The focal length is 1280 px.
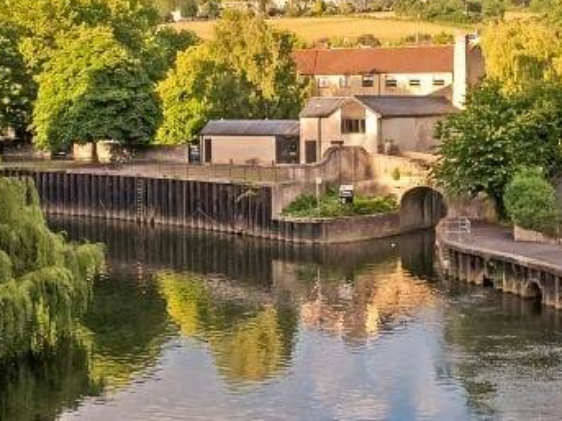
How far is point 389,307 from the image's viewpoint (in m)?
60.9

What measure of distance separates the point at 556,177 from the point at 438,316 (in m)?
22.5

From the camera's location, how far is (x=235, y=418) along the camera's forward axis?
1615 inches

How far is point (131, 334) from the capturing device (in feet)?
181

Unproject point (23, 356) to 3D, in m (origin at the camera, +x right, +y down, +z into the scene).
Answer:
(-9.95, 5.63, 49.68)

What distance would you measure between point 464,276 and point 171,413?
29220 millimetres

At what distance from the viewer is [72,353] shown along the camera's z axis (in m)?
50.8

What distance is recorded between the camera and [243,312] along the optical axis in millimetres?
60694

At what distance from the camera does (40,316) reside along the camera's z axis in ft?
181

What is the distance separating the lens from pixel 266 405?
140 feet

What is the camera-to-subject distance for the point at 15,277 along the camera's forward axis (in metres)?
48.9

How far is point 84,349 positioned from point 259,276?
2239 cm

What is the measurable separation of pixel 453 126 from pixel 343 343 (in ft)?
92.4

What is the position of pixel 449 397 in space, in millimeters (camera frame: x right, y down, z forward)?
(5746, 6353, 43582)

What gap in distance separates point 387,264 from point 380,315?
16.4 m

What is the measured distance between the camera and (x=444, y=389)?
44.7 meters

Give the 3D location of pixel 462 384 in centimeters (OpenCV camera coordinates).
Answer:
(644, 614, 4532)
